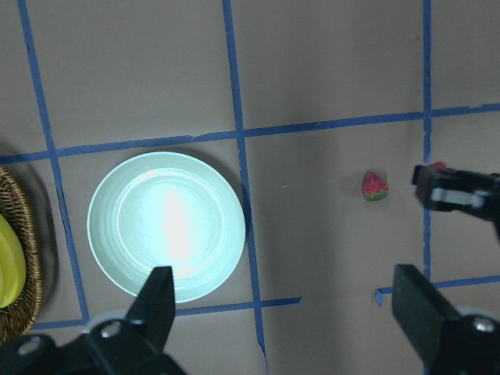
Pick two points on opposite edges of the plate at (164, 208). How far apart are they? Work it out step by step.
Actual size ≈ 19.7 cm
Edge pixels: (88, 214), (244, 237)
Size in pixels = √((244 - 88)² + (237 - 214)²) = 158 px
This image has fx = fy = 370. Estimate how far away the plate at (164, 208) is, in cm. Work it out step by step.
Depth = focal length × actual size / size in pixels = 370 × 19.7 / 158 = 46.1 cm
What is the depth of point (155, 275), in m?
0.13
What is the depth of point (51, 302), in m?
0.50
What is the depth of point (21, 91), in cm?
44.1
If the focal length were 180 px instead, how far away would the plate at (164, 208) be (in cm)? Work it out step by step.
Depth = focal length × actual size / size in pixels = 180 × 19.7 / 158 = 22.4 cm
